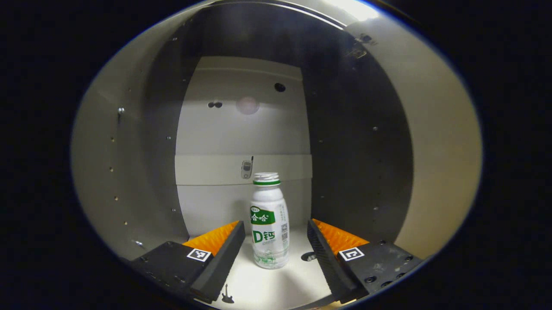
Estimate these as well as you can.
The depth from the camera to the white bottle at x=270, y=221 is 173 mm.
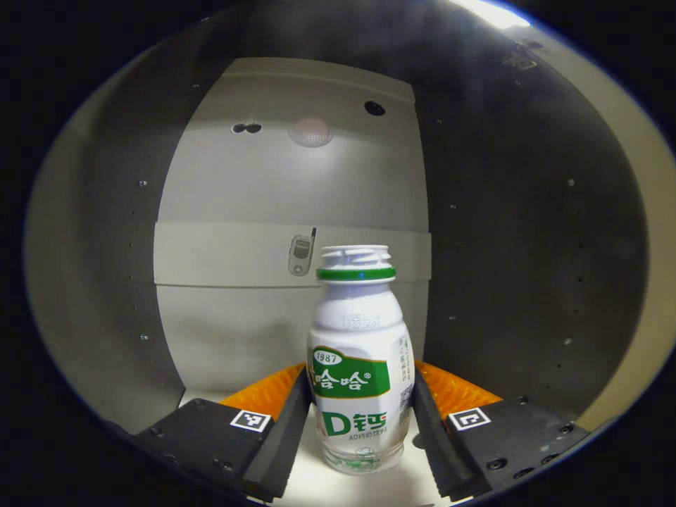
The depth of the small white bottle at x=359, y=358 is 92 mm.
